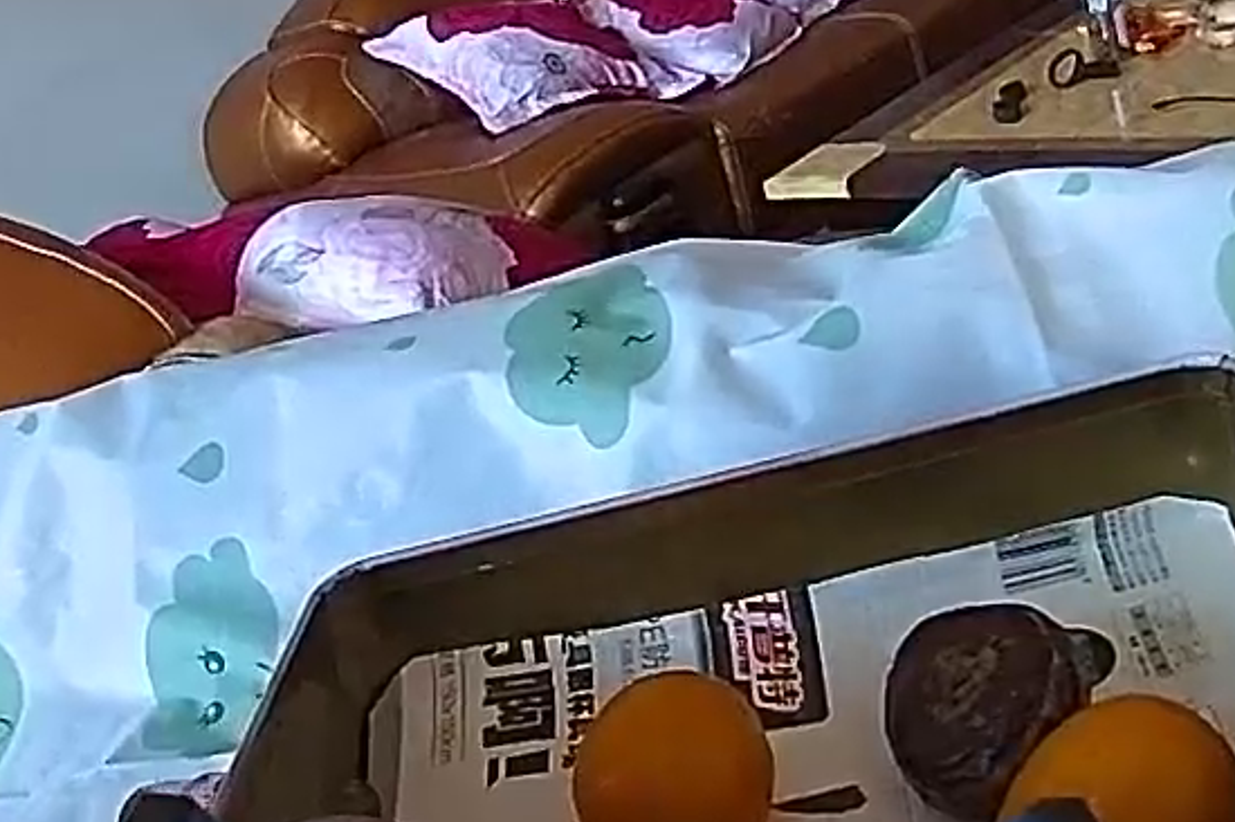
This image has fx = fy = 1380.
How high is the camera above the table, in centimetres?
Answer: 17.4
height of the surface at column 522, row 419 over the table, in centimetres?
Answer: 4.5
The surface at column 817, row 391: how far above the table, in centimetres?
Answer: 4.0
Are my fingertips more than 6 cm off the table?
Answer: yes
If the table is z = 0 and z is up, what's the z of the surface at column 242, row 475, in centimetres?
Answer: 4.5
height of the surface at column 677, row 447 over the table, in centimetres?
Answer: 3.6
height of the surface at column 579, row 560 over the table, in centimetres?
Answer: 3.2
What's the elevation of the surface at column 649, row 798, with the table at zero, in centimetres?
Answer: 2.2
